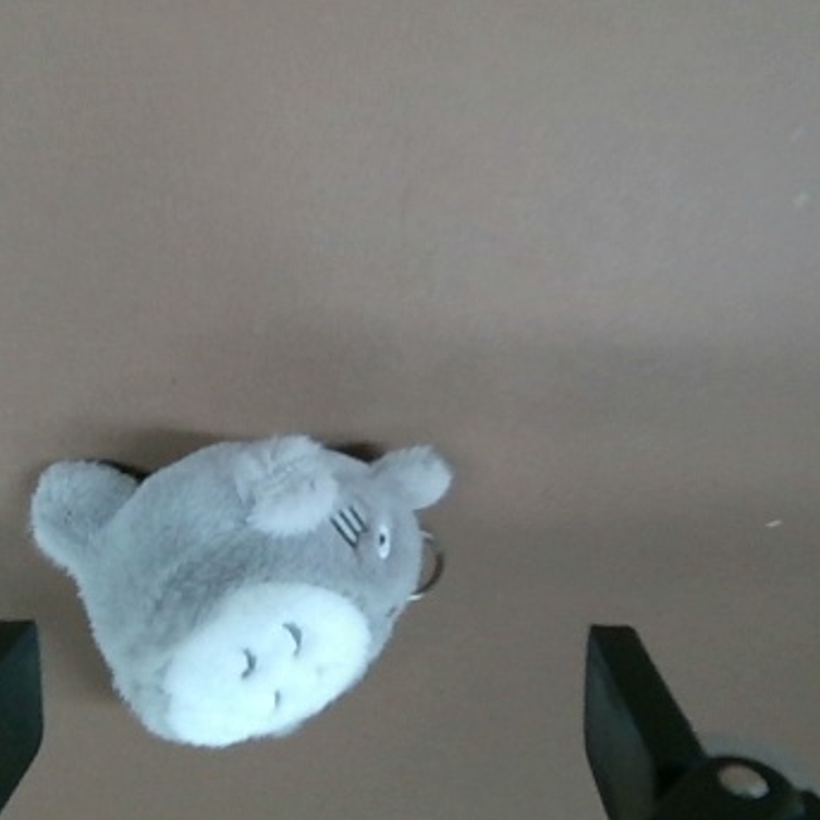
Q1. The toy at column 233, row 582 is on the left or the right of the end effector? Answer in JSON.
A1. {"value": "left"}

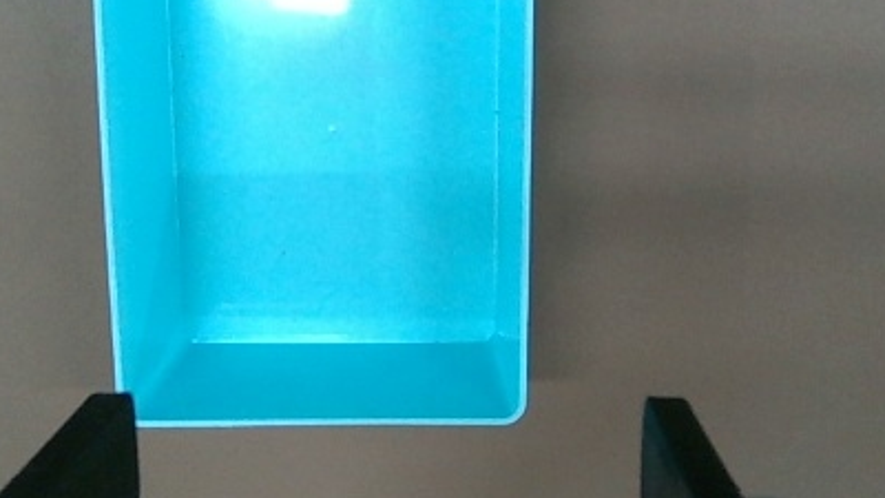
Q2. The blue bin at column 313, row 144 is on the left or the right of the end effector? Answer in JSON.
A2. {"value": "left"}

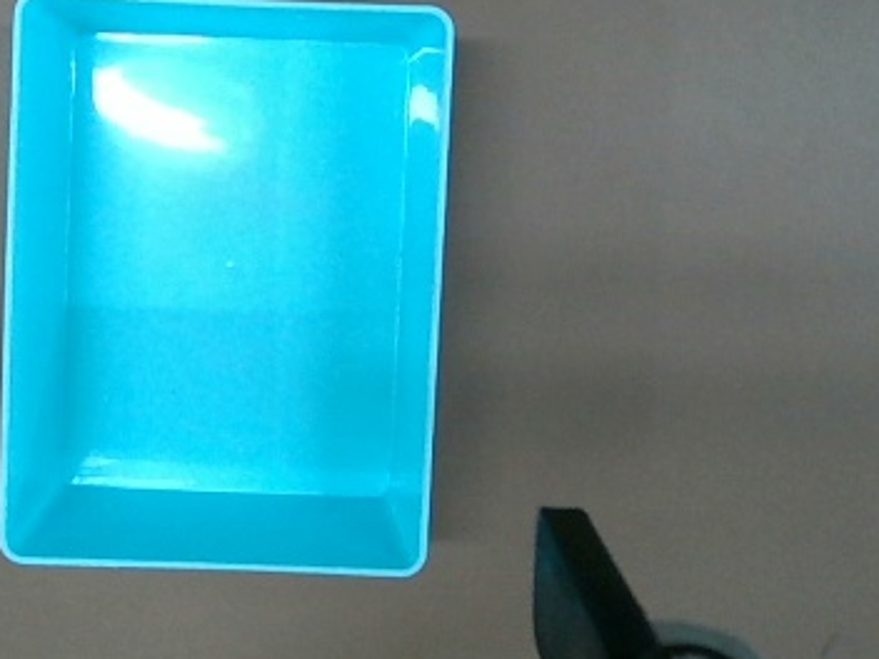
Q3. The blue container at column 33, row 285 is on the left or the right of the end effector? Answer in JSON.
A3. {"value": "left"}

